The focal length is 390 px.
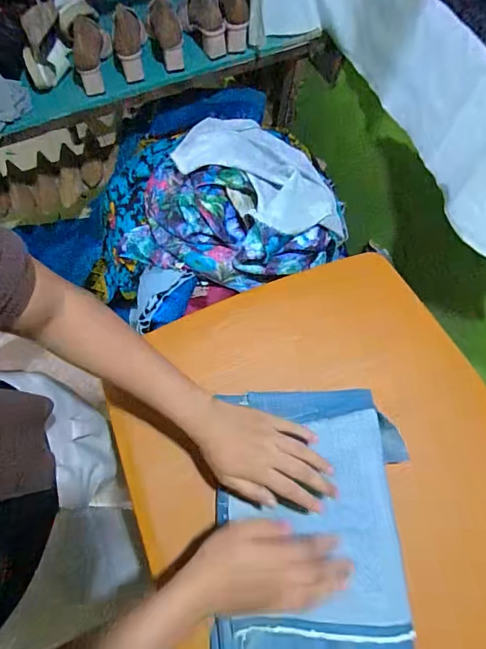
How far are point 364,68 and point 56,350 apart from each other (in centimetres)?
96.8

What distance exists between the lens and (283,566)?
381mm

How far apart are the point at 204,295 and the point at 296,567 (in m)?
0.47

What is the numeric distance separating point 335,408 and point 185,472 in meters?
0.31

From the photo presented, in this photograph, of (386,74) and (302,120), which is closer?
(386,74)

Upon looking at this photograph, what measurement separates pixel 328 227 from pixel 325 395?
12.45 inches

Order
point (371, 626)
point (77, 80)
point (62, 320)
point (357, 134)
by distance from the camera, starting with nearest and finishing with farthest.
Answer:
point (62, 320), point (371, 626), point (77, 80), point (357, 134)

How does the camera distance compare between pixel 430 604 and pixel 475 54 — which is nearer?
pixel 475 54

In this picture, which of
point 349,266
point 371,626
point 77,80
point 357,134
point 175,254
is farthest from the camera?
point 357,134

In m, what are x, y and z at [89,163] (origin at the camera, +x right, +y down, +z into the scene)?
(-0.526, -0.548, 1.223)

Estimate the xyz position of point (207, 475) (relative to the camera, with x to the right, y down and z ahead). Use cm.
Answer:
(-5.0, 19.2, 50.8)

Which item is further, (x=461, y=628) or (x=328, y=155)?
(x=328, y=155)

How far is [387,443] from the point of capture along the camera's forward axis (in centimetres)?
49.5

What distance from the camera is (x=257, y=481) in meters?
0.41

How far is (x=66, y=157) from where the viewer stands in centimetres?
123.5

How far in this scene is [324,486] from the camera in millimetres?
410

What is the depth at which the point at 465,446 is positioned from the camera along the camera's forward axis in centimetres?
82.2

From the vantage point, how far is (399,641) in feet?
1.39

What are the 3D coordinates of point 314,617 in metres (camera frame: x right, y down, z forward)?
(0.070, 0.299, 0.428)

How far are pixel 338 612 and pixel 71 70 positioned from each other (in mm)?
1108

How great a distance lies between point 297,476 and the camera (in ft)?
1.33

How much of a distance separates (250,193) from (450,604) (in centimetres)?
81.1

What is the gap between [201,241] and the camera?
70.8 cm
